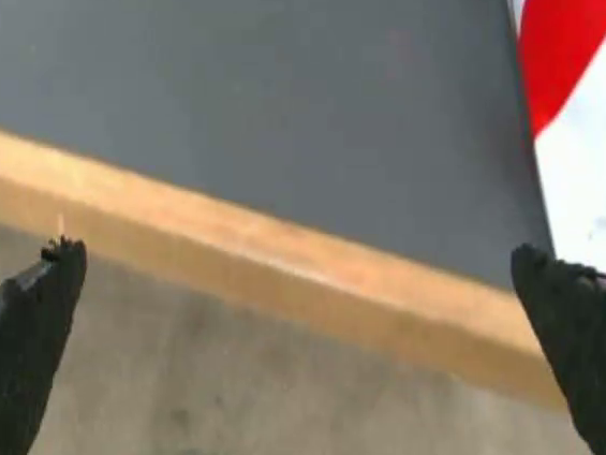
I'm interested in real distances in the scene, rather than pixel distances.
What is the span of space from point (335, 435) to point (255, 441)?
16.6 centimetres

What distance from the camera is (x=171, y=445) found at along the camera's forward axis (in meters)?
0.97

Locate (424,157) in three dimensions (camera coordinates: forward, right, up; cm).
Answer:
(25.4, 5.6, 2.5)

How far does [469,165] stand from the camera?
0.837ft

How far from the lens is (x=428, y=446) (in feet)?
3.60

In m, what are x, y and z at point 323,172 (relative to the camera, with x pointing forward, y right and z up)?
(0.235, 0.008, 0.018)

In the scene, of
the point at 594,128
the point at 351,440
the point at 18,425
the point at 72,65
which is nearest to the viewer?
the point at 18,425

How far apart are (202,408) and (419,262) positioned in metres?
0.89

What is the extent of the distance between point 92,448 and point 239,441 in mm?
279

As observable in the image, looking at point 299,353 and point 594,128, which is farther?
point 299,353

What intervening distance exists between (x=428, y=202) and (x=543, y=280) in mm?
120

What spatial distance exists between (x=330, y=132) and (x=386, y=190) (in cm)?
3.6

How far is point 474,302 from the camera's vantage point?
21.3 cm

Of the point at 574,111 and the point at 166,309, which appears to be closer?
the point at 574,111

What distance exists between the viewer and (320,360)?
3.780 ft

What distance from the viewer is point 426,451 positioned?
1.09 m

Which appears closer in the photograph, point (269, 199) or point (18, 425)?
point (18, 425)

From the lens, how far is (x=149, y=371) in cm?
104.9

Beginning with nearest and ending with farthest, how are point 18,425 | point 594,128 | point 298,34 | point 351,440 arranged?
1. point 18,425
2. point 594,128
3. point 298,34
4. point 351,440

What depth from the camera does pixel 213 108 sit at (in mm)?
244

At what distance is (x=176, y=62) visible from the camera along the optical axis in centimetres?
25.9

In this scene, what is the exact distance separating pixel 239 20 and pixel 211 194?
0.357 feet

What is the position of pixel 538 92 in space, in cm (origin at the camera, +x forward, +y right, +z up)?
(22.9, 9.8, 4.2)
